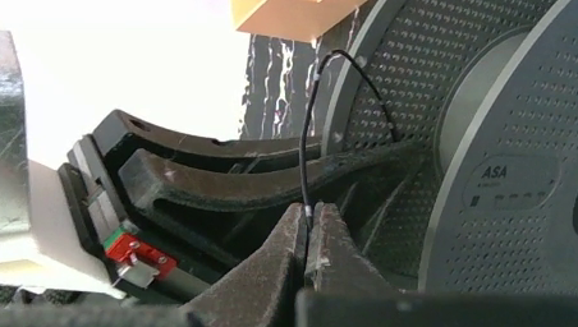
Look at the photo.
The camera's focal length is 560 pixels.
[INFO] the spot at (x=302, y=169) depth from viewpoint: 20cm
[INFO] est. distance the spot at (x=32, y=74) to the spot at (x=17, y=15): 6cm
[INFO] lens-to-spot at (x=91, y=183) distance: 18cm
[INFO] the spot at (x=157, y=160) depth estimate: 17cm
